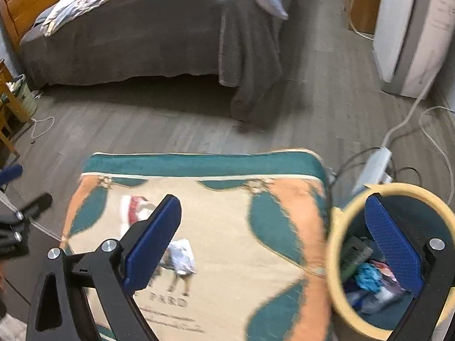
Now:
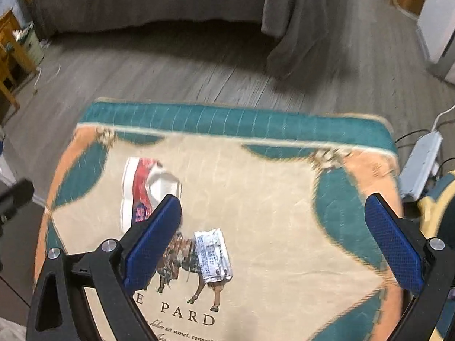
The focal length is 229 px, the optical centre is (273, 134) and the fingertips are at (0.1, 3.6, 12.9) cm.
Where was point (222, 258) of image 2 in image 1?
[189, 258]
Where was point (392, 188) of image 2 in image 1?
[311, 202]
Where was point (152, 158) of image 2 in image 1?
[139, 195]
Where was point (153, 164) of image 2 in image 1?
[140, 199]
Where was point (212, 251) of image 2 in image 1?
[182, 254]
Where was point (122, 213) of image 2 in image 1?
[121, 233]
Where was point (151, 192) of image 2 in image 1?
[140, 217]
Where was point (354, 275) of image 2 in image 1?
[280, 267]
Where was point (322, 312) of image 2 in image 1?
[258, 295]
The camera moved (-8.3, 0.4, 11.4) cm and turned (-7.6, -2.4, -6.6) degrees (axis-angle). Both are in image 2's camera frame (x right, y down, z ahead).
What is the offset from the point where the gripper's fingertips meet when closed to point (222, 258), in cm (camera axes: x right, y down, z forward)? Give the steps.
In image 1: (189, 258)
Lens distortion: too large to triangulate
Depth ~ 20.9 cm
Right of the camera ~ -5.3 cm
Down from the camera ~ 12.9 cm
Offset = (right, down, depth) - fingertips = (-5.3, 12.9, 20.9) - (0.1, 3.6, 12.9) = (-5.4, 9.3, 8.0) cm
Between the fingers? no
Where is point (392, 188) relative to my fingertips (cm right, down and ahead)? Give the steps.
In image 1: (311, 202)
Lens distortion: too large to triangulate
Depth ~ 25.0 cm
Right of the camera ~ 14.7 cm
Down from the camera ~ 6.6 cm
Offset = (right, down, depth) - fingertips = (14.7, 6.6, 25.0) - (0.1, 3.6, 12.9) = (14.6, 3.0, 12.1) cm
Between the fingers? no
